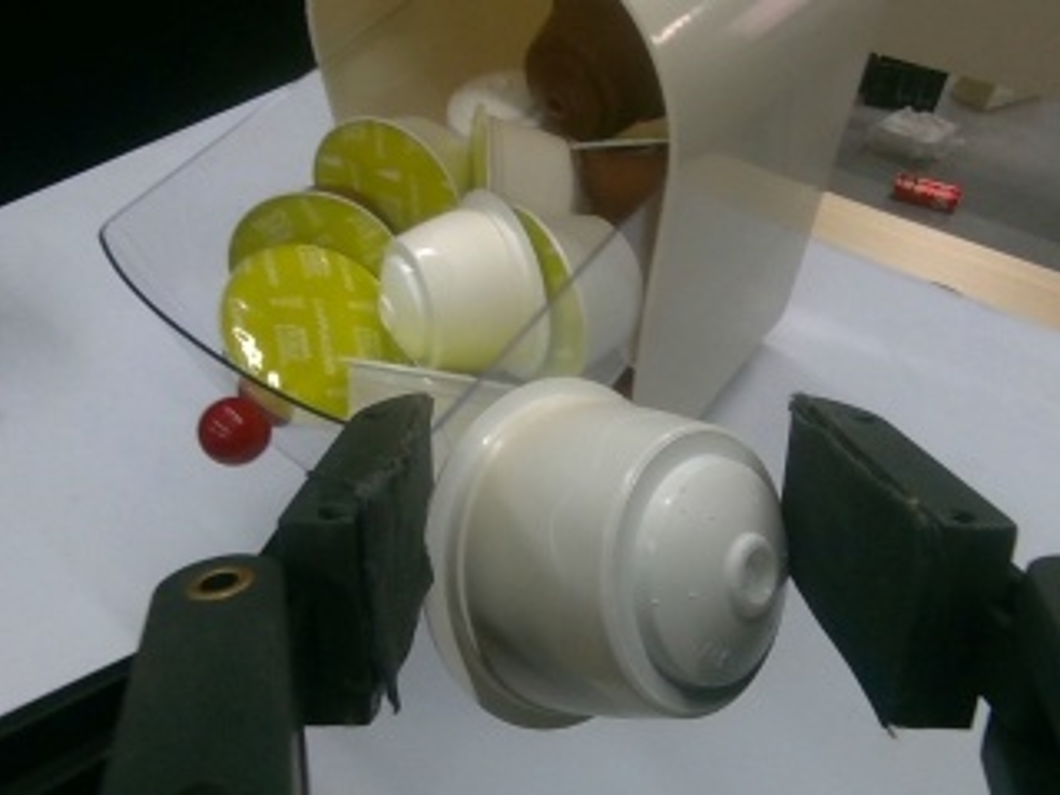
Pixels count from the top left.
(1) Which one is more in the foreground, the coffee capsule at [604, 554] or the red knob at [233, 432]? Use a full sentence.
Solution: The nearer to the camera, of the coffee capsule at [604, 554] and the red knob at [233, 432], is the coffee capsule.
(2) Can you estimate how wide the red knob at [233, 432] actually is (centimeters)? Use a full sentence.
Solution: The physical width of the red knob at [233, 432] comes out to 1.6 cm.
